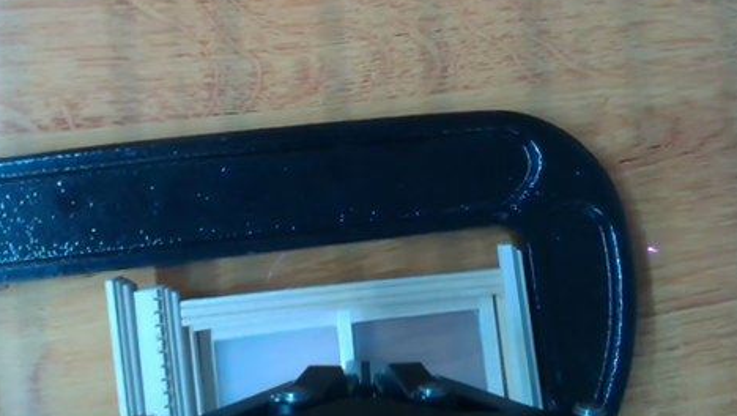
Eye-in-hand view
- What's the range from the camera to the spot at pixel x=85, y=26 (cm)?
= 27.2
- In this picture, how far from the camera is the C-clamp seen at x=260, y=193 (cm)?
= 26.6
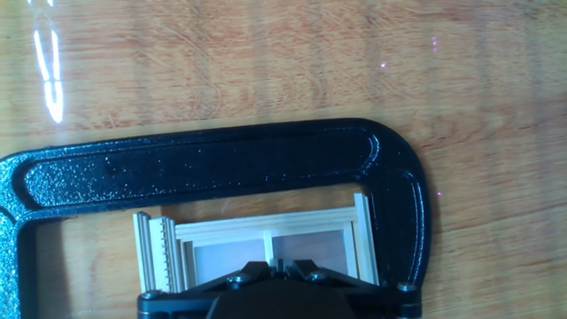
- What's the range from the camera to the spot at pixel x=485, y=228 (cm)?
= 28.9
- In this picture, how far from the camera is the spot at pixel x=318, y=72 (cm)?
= 28.2
